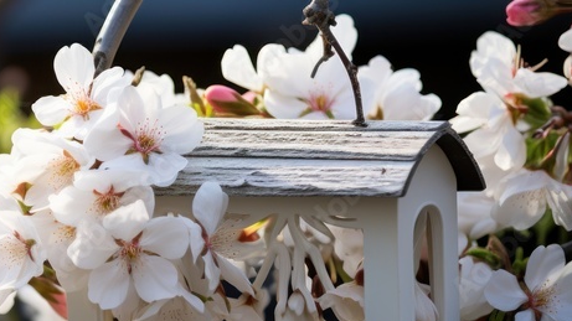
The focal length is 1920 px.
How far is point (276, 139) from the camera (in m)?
0.63
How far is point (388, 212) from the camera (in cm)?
61.3
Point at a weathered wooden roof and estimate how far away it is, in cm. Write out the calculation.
Location: (318, 158)
Endpoints: (156, 190), (472, 155)
Size in the image = sqrt((472 - 156)^2 + (190 - 155)^2) = 318 px
Actual size ≈ 10.2 cm
Depth = focal length * actual size / size in the image = 1920 * 10.2 / 318 = 61.6 cm
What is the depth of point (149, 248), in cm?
59.3
